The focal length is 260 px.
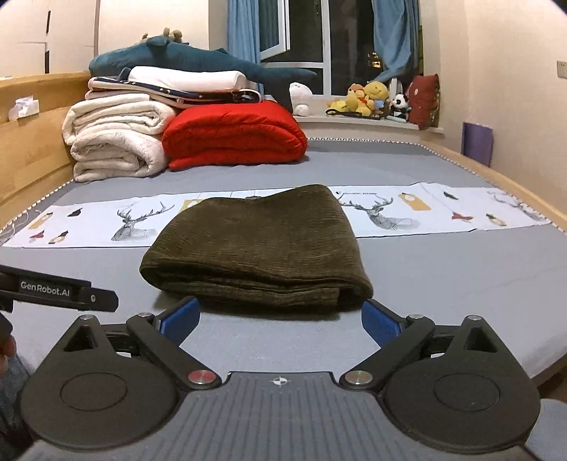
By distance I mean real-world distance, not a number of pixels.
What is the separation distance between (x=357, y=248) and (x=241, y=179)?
583 millimetres

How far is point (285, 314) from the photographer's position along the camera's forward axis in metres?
0.35

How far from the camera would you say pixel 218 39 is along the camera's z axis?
139.9 centimetres

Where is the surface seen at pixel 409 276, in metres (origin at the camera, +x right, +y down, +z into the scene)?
(0.214, 0.065, 0.406)

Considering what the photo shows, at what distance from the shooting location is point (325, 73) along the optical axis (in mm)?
2050

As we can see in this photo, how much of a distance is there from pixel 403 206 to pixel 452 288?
338mm

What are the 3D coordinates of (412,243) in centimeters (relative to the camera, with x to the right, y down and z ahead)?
(26.7, 1.3, 49.7)

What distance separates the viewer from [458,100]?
1304 millimetres

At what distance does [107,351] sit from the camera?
0.198 feet

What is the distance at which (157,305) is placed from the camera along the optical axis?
361 mm

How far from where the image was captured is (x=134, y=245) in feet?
1.70

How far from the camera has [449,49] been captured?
1143 mm

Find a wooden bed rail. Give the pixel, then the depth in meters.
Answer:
(496, 177), 0.845 meters

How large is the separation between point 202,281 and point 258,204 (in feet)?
0.75

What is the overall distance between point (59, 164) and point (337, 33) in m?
2.37

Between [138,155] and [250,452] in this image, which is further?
[138,155]

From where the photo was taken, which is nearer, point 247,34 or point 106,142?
point 106,142

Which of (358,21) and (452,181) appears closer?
(452,181)
